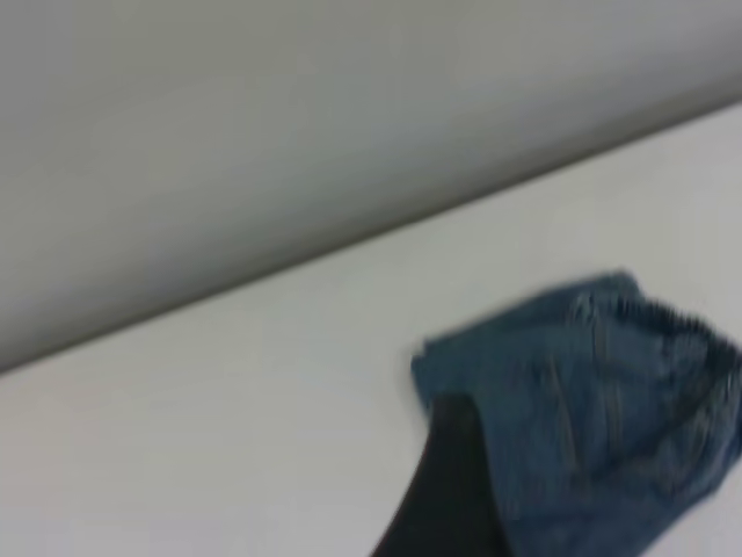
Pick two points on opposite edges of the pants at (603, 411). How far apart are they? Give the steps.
Physical size ≈ 22.3 cm
Endpoints: (533, 299), (672, 522)
Size in the image = √((672 − 533)² + (522 − 299)²) = 263 px
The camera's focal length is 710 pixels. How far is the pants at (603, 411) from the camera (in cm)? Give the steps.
Depth = focal length × physical size / size in the image = 710 × 22.3 / 263 = 60.2 cm
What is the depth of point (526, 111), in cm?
78.7
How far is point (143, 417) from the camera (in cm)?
67.6
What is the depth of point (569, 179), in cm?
77.6
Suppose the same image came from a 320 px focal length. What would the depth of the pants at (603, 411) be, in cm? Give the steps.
Depth = focal length × physical size / size in the image = 320 × 22.3 / 263 = 27.1 cm
